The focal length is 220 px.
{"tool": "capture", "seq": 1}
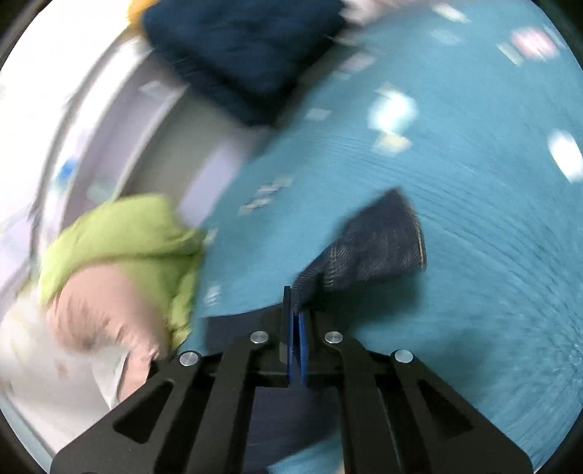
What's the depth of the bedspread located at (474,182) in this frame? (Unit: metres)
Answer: 0.132 meters
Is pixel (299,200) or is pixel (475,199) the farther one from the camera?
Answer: Pixel (299,200)
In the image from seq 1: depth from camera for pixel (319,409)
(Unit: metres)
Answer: 0.134 meters
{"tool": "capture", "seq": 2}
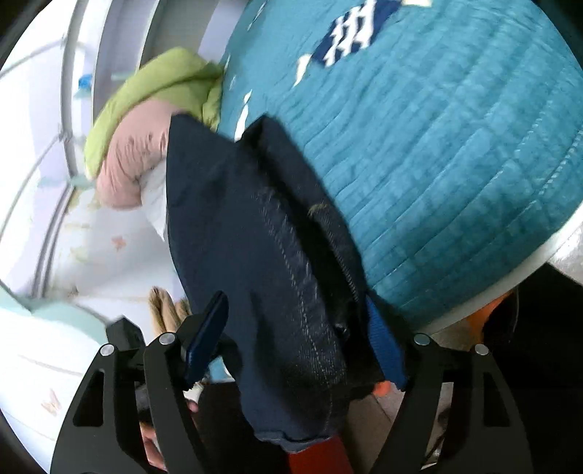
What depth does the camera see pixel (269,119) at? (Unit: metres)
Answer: 0.235 meters
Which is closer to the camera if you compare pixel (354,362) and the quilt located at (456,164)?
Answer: The quilt located at (456,164)
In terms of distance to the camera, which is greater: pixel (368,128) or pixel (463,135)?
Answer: Pixel (368,128)
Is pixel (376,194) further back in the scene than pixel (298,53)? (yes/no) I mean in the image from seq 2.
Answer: No
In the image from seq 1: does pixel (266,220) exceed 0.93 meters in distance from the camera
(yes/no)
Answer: No
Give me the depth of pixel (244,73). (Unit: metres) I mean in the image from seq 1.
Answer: 0.469 meters
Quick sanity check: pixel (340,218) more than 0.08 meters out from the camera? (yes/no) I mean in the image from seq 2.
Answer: Yes
